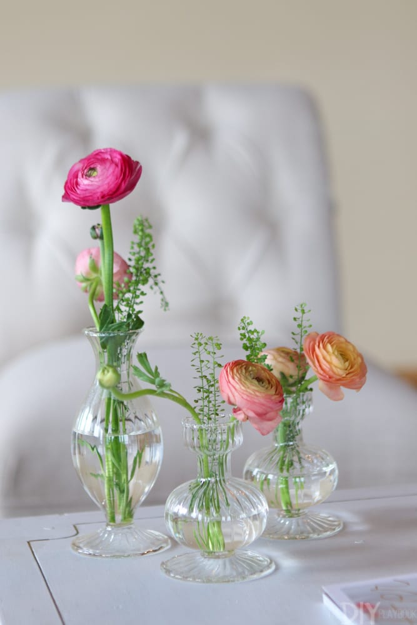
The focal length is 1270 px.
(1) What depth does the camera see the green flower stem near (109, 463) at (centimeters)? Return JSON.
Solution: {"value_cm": 76.1}
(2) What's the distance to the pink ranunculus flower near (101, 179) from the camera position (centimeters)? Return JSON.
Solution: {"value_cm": 73.2}
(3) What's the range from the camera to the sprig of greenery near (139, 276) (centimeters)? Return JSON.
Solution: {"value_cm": 77.7}
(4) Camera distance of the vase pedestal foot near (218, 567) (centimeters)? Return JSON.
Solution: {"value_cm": 72.6}
